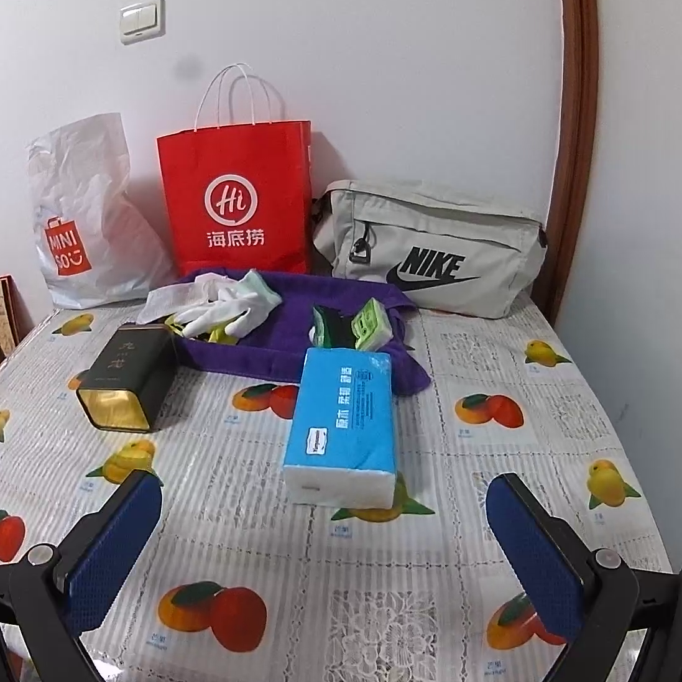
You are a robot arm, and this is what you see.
Question: Does the blue tissue pack at column 339, row 461 stretch wider than 200 mm?
[A] No
[B] Yes
Answer: A

Question: What's the length of the vector from the purple towel at column 273, row 352 to the blue tissue pack at column 339, row 461?
[A] 785 mm
[B] 379 mm
[C] 1628 mm
[D] 183 mm
Answer: D

Question: Compare the depth of the blue tissue pack at column 339, row 461 and the purple towel at column 273, row 352; which is closer to the camera?
[A] the blue tissue pack
[B] the purple towel
Answer: A

